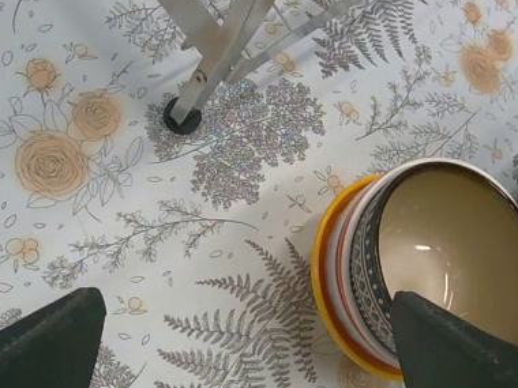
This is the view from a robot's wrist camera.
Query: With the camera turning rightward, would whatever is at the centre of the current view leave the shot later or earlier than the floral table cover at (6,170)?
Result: Later
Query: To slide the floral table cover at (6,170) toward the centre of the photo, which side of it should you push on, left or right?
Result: Left
